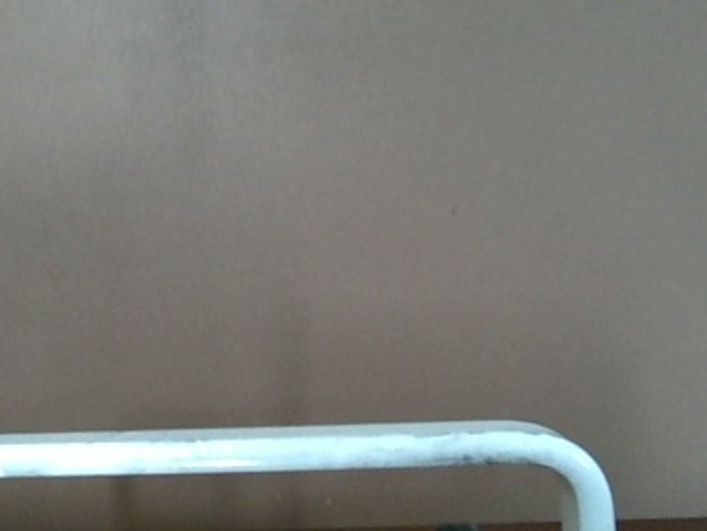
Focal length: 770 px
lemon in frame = NO.
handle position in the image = (229, 455)
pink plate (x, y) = Not found.
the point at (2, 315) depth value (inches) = 11.5
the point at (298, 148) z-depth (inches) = 11.7
